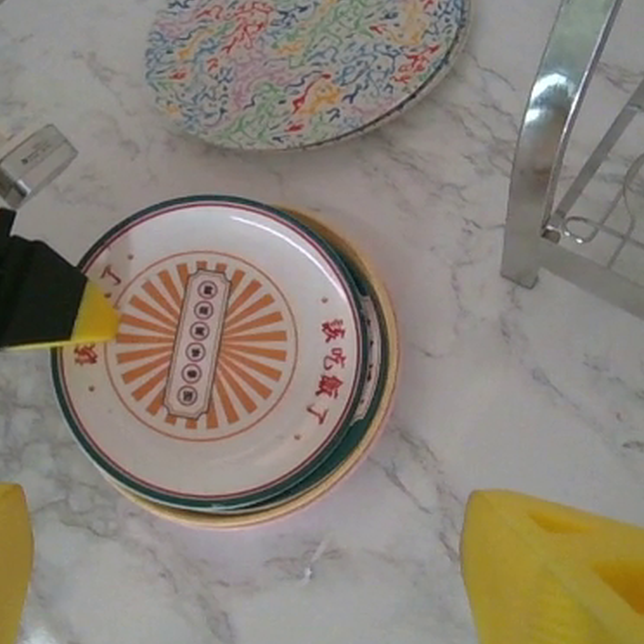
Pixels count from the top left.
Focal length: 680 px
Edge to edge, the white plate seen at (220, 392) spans 14.2 cm.
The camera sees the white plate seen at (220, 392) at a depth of 38.9 cm.
